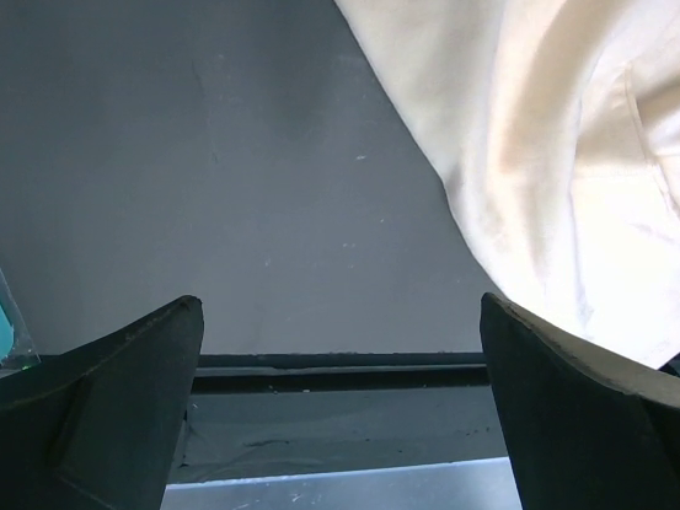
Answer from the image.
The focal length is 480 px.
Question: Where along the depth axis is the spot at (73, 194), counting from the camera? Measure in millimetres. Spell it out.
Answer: two hundred one millimetres

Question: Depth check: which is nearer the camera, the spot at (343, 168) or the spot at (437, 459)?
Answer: the spot at (343, 168)

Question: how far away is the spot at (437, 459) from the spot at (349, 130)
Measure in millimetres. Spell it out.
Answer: three hundred forty millimetres

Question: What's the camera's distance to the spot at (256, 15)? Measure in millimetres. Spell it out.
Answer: one hundred sixty-nine millimetres

